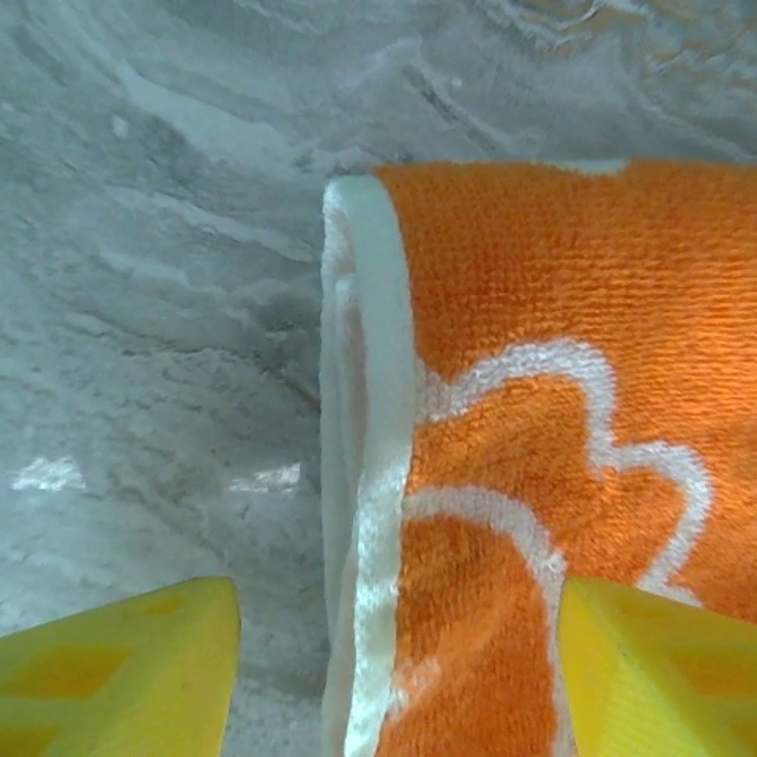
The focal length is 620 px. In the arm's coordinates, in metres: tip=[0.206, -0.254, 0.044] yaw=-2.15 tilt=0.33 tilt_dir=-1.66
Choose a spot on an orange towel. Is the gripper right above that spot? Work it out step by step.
Orange towel: pixel (607, 371)
Going straight down, the gripper lands at: (391, 597)
Offset right in the picture ≈ 0.039 m
Offset up in the picture ≈ 0.032 m
Picture right, in the arm's axes = (cos(yaw), sin(yaw)) = (cos(-2.15), sin(-2.15)) = (-0.547, -0.837)
Picture up, in the arm's axes = (-sin(yaw), cos(yaw)) = (0.837, -0.547)
Move = offset right × picture right + offset up × picture up = 0.039 × (-0.547, -0.837) + 0.032 × (0.837, -0.547) = (0.005, -0.050) m
New position = tip + move = (0.206, -0.254) + (0.005, -0.050) = (0.211, -0.304) m
Length of the move = √(0.005² + (-0.050)²) = 0.050 m
Lined up (within 0.02 m)? 0.050 ≥ 0.02, so no
